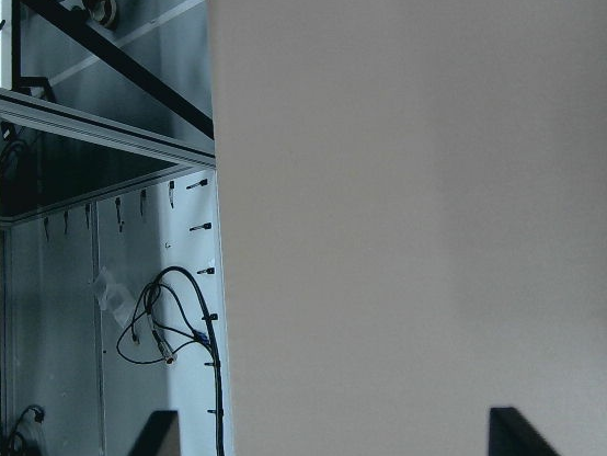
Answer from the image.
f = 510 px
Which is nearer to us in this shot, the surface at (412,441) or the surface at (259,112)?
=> The surface at (412,441).
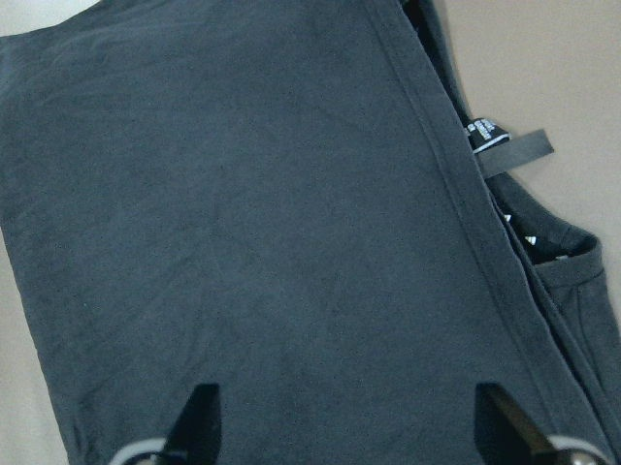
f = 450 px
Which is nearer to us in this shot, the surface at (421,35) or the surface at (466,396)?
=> The surface at (466,396).
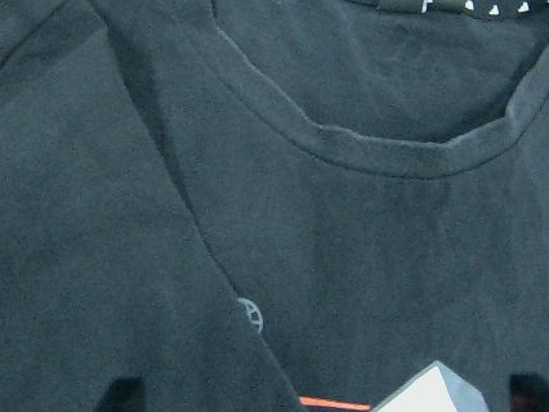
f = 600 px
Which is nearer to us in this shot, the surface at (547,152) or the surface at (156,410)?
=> The surface at (156,410).
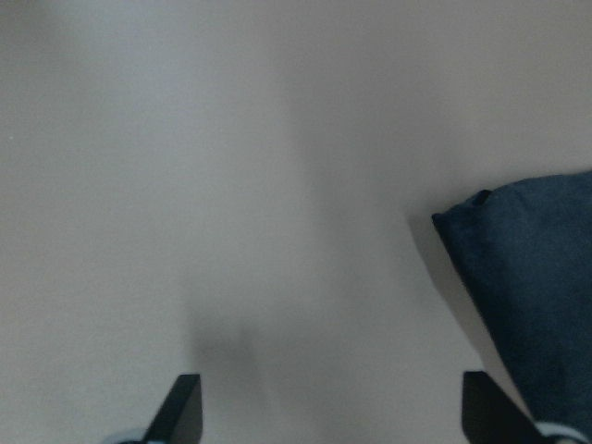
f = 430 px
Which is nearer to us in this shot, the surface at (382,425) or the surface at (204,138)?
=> The surface at (382,425).
